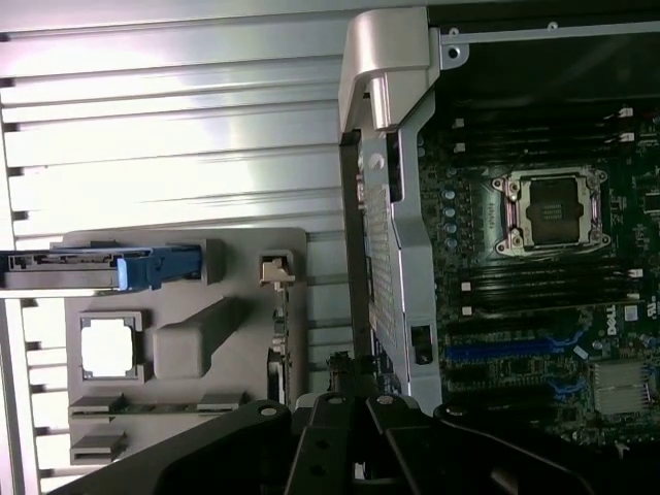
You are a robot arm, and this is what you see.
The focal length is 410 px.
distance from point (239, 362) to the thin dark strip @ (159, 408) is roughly 78 mm
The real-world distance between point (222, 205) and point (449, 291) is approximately 215 mm.
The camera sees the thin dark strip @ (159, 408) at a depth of 352 mm.
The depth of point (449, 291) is 350 mm.
